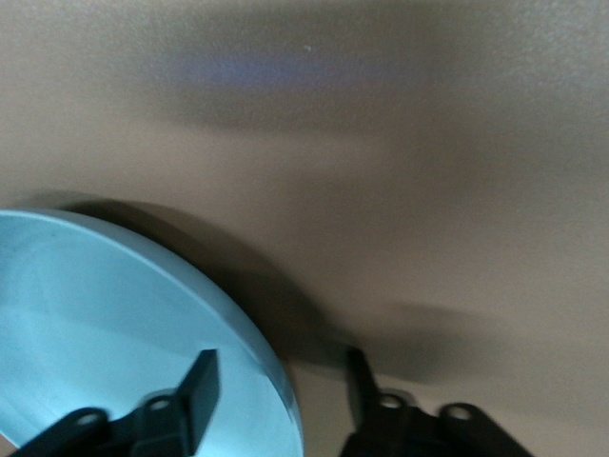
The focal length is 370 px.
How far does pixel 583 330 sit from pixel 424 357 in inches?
2.09

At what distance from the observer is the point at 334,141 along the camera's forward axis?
0.375ft

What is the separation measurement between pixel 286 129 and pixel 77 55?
77mm

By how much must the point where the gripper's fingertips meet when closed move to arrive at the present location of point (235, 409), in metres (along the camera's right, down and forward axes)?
(-0.025, 0.031, 0.021)

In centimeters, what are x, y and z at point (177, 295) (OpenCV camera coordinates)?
(-5.6, 2.8, 15.9)

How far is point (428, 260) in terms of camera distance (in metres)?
0.12

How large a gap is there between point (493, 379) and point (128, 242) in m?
0.14

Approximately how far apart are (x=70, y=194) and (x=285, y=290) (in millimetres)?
99

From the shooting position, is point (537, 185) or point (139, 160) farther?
point (139, 160)

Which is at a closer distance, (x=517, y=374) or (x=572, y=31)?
(x=572, y=31)

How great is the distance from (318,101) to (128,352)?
158 mm

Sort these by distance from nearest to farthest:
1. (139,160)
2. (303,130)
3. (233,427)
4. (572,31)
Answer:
(572,31) < (303,130) < (139,160) < (233,427)

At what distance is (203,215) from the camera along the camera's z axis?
14.0 cm

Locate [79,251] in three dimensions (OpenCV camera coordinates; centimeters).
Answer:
(-10.2, 1.0, 16.4)

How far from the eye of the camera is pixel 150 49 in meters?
0.12

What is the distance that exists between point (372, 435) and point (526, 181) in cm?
8.1

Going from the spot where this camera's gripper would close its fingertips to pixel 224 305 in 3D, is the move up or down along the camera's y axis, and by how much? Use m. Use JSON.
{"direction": "up", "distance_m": 0.032}

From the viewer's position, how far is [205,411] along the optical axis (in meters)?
0.14

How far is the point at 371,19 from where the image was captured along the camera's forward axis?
97mm

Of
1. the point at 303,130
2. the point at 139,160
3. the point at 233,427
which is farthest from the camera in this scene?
the point at 233,427

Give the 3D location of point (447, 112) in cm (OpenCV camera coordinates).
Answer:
(3.9, -3.3, 10.2)

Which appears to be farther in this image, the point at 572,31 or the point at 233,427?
the point at 233,427

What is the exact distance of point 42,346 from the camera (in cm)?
20.4

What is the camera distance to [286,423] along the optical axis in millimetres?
171

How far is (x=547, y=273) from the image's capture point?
0.377 ft

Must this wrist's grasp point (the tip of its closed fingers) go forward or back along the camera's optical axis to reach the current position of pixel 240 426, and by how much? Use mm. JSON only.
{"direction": "forward", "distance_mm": 25}

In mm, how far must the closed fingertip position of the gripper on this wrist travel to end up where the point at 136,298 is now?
73
